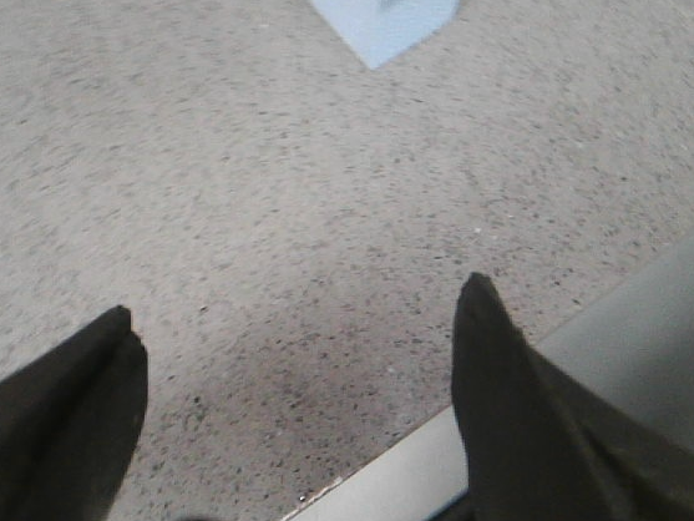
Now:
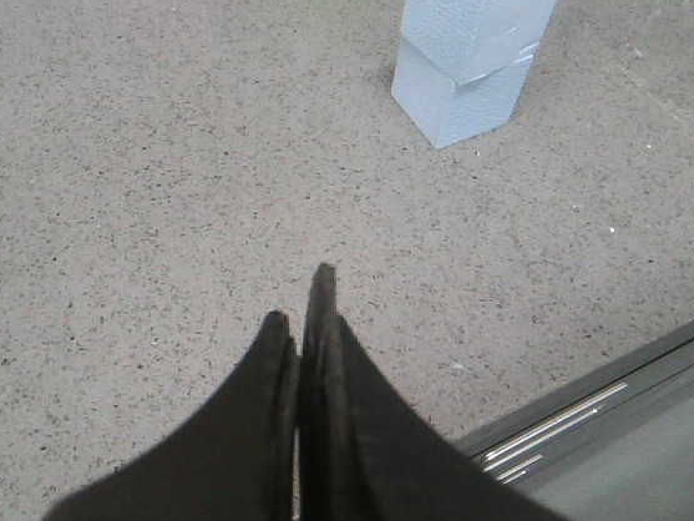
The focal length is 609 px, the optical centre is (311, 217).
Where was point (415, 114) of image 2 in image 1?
[340, 28]
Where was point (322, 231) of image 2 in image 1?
[246, 201]
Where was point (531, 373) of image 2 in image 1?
hidden
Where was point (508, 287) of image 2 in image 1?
[466, 236]
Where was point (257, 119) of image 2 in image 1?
[150, 61]
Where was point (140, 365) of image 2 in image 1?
hidden
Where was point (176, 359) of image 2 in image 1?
hidden
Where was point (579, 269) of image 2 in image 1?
[544, 201]
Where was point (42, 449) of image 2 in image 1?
out of view
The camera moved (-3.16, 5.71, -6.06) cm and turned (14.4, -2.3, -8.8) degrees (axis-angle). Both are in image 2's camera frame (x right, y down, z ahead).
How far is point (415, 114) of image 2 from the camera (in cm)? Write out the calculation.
In image 1: (340, 28)
Lens distortion: small
Without the rotation = (340, 28) rotated by (-14.4, 2.3, 8.8) degrees = (379, 194)
Shift in y = 194 − 114 = 80 px
Pixels from centre = 194 − 217 = -23 px
Depth = (focal length × move down − pixels from centre × move ahead) / shift = (609 × 5.71 − (-23) × (-6.06)) / 80 = (3477.39 − 139.38) / 80 = 3338.01 / 80 = 41.7 cm
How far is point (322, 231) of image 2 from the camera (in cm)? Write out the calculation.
In image 1: (246, 201)
Lens distortion: small
Without the rotation = (246, 201) rotated by (-14.4, 2.3, 8.8) degrees = (261, 347)
Shift in y = 347 − 231 = 116 px
Pixels from centre = 347 − 217 = 130 px
Depth = (focal length × move down − pixels from centre × move ahead) / shift = (609 × 5.71 − 130 × (-6.06)) / 116 = (3477.39 − (-787.8)) / 116 = 4265.19 / 116 = 36.8 cm
